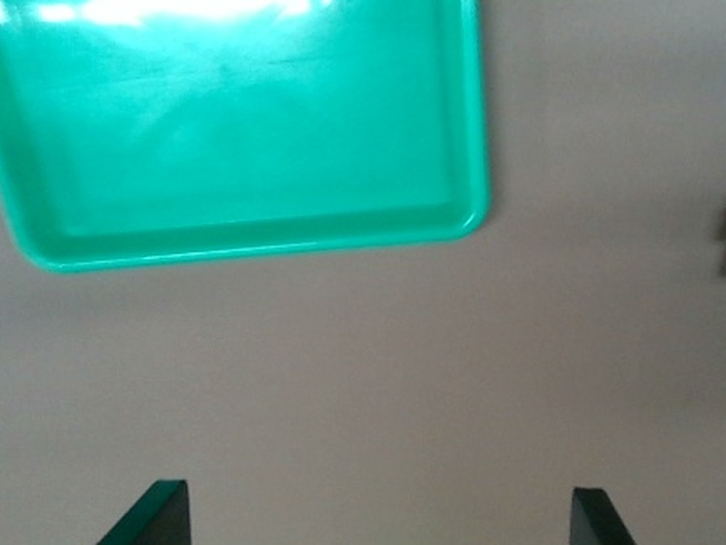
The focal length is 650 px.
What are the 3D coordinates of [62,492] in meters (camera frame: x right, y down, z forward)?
(-0.264, 0.195, 0.593)

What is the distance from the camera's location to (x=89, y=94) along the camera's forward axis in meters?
0.462

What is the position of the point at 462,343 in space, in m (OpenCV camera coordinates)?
(0.078, 0.056, 0.503)

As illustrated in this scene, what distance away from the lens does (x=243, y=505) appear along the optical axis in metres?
0.580

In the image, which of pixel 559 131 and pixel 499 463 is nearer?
pixel 559 131

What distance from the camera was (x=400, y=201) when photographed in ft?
1.525

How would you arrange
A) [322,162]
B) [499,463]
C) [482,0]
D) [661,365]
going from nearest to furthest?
[482,0] < [322,162] < [661,365] < [499,463]

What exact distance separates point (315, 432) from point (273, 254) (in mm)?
167

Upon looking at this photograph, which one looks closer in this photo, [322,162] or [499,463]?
[322,162]

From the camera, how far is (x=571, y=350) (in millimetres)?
496

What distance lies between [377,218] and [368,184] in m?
0.025

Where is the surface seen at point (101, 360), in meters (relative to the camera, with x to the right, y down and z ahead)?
(-0.209, 0.071, 0.539)

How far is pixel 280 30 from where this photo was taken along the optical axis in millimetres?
433

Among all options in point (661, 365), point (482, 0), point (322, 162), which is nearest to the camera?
point (482, 0)

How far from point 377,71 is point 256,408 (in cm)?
28.6

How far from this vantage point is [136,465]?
1.886 ft

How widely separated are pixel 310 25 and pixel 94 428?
37.5cm

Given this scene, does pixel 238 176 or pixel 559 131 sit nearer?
pixel 559 131

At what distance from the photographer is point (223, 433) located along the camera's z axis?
554 millimetres

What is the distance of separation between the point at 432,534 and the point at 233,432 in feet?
0.651

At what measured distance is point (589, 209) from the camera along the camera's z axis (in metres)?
0.455

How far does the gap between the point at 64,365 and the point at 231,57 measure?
0.286m

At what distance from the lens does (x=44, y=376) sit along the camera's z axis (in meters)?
0.550
